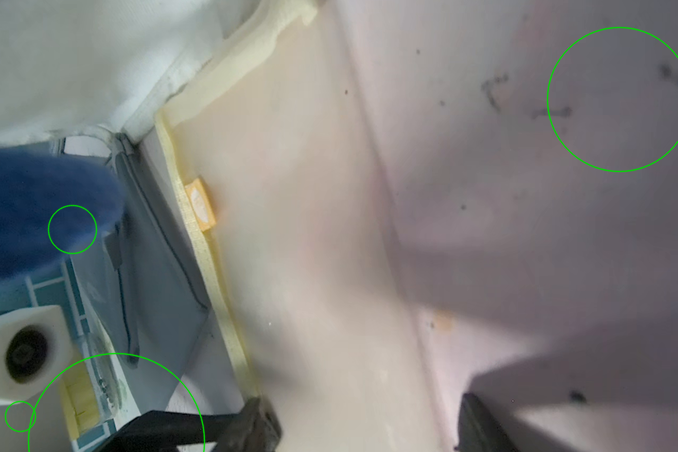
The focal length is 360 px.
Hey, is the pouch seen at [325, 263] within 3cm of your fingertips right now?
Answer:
no
